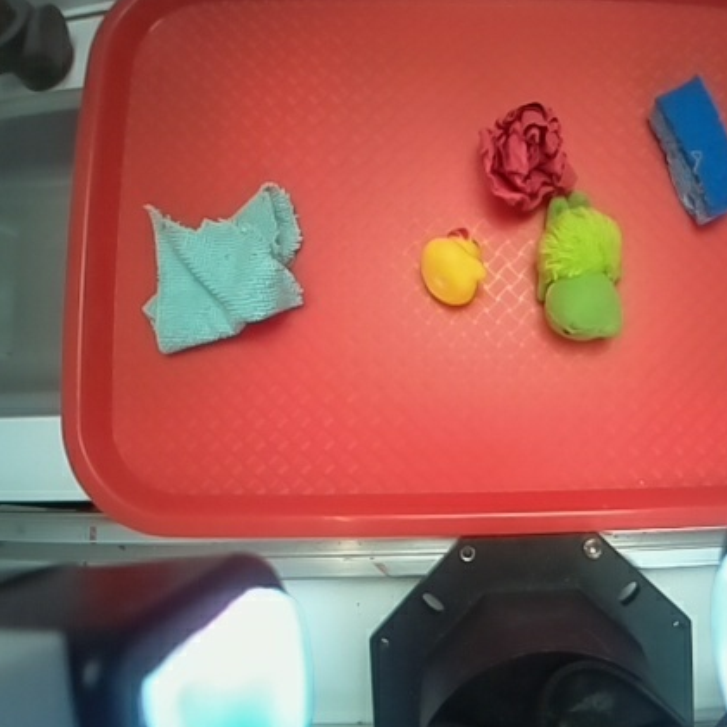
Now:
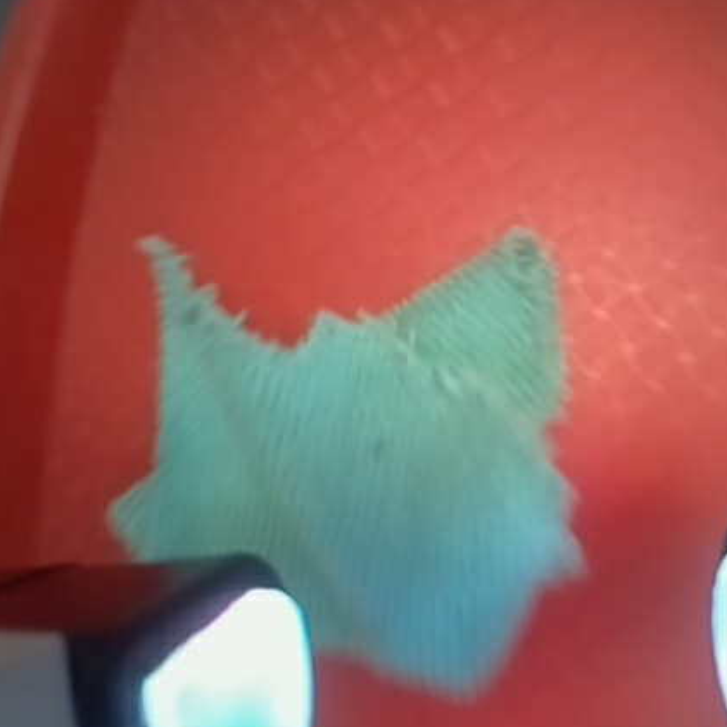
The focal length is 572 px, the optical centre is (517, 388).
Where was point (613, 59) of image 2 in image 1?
[308, 118]
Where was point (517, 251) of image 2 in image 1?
[277, 194]
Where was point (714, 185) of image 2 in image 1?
[351, 158]
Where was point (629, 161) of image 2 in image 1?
[317, 155]
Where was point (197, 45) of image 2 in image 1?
[154, 140]
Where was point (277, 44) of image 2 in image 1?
[183, 135]
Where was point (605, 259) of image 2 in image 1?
[312, 192]
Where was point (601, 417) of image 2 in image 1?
[317, 248]
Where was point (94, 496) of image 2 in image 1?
[135, 306]
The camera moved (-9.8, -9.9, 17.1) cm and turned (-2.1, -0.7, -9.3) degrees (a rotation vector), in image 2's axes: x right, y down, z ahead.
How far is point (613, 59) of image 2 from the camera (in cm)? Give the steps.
Same point in image 1: (308, 118)
Lens distortion: too large to triangulate
Depth ≈ 10.8 cm
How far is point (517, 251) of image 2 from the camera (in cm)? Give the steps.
Same point in image 1: (277, 194)
Lens distortion: small
With the camera's turn undone = (277, 194) rotated by (2.1, 0.7, 9.3) degrees = (318, 135)
Disparity in x = 318 − 517 = -199 px
Pixels from centre = 318 − 517 = -199 px
Depth = (focal length × move right − pixels from centre × move ahead) ÷ disparity = (572 × (-9.8) − (-199) × 17.1) ÷ (-199) = (-5605.6 − (-3402.9)) ÷ (-199) = -2202.7 ÷ (-199) = 11.1 cm
